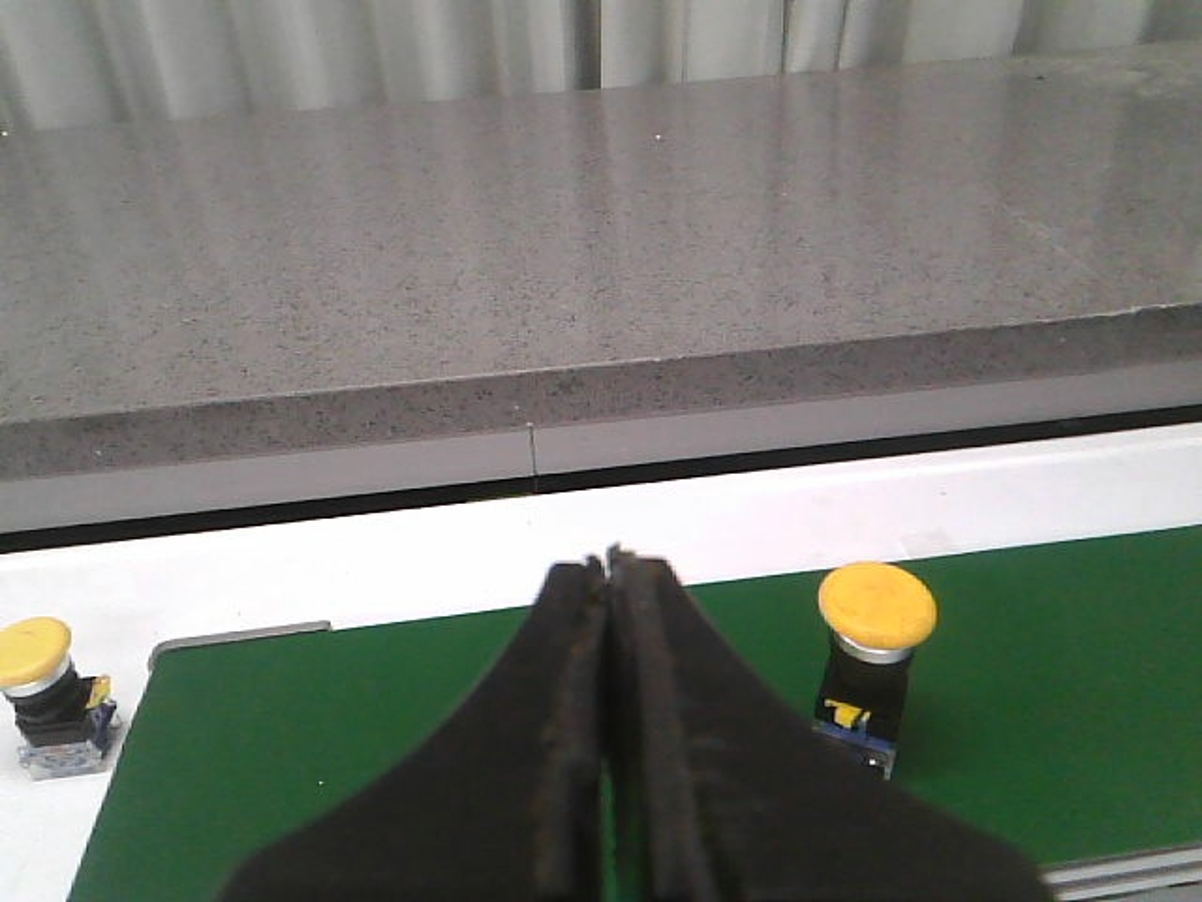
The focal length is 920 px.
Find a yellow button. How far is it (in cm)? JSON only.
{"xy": [878, 606], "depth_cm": 31.0}
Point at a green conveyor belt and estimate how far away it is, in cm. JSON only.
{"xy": [1054, 715], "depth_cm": 35.9}
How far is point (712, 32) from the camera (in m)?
1.059
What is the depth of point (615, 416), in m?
0.571
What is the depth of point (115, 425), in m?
0.534
